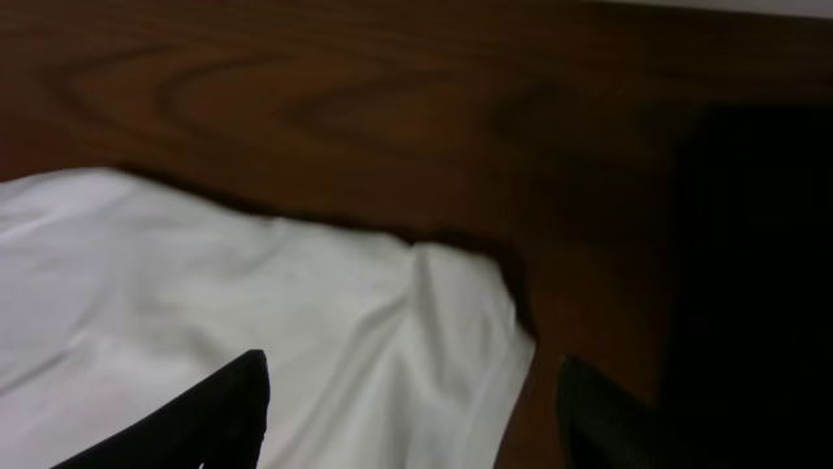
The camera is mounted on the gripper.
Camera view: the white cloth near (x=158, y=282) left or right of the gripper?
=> Left.
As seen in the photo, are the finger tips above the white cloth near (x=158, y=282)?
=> No.
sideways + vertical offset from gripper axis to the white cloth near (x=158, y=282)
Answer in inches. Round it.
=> 7in to the left, 3in down.
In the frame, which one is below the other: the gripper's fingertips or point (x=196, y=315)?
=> The gripper's fingertips.
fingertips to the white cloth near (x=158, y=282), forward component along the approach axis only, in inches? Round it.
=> 6in.
